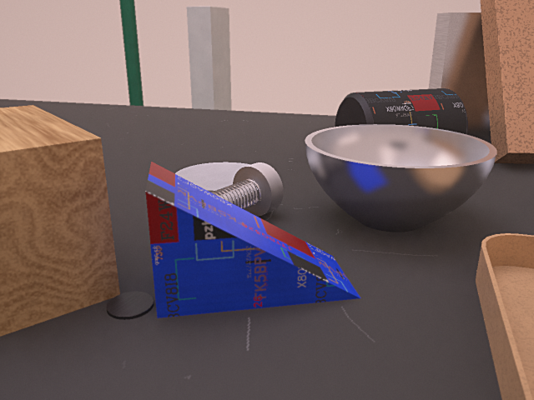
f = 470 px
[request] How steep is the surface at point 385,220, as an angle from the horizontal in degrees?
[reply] 44
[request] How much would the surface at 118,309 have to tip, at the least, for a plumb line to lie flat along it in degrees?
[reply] 90
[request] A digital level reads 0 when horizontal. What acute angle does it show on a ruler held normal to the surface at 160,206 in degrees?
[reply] 0
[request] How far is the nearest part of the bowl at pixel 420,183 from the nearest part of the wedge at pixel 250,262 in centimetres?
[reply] 3.6
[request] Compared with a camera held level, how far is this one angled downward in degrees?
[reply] 20
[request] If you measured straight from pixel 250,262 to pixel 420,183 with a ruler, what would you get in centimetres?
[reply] 11.4
